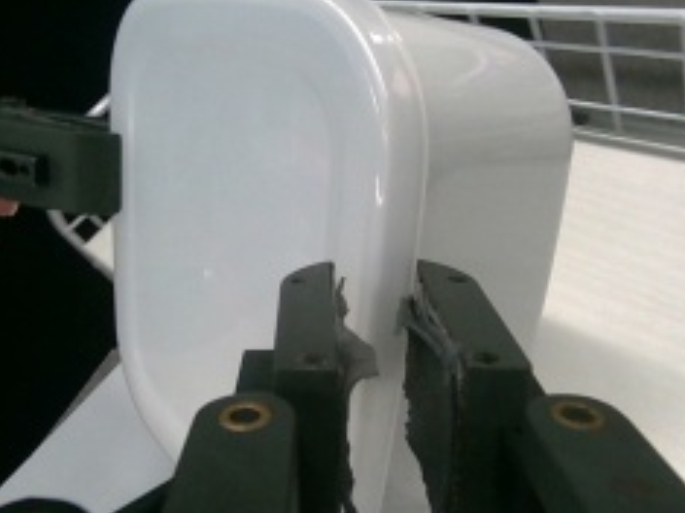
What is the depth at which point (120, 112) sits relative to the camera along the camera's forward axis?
183 millimetres

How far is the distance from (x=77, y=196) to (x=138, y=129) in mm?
26

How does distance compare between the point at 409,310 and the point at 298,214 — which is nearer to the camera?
the point at 409,310

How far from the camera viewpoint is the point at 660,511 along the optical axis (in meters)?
0.055

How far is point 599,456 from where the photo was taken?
2.46 inches

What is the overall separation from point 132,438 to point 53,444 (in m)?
0.093

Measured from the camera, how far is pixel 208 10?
0.476 ft

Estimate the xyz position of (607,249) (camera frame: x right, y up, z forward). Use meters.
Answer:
(0.176, 0.005, 0.428)

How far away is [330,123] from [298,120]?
13 millimetres

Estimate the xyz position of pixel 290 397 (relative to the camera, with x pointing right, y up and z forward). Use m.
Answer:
(-0.006, -0.016, 0.073)

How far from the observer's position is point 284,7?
118mm

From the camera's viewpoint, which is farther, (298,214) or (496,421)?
(298,214)

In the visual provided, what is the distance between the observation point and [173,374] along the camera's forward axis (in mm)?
187

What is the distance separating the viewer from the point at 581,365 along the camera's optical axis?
0.383 m

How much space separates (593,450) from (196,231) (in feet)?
0.405

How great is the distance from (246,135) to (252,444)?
9.1cm

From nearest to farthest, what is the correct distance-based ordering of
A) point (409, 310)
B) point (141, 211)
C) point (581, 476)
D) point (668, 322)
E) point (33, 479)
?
point (581, 476) < point (409, 310) < point (141, 211) < point (668, 322) < point (33, 479)

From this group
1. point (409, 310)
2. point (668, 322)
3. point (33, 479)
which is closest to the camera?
point (409, 310)

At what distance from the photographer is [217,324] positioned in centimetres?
16.8

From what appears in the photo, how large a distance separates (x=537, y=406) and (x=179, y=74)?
0.128 metres

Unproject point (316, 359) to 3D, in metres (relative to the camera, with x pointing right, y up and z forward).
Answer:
(-0.003, -0.013, 0.076)

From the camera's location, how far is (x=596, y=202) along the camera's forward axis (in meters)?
0.457
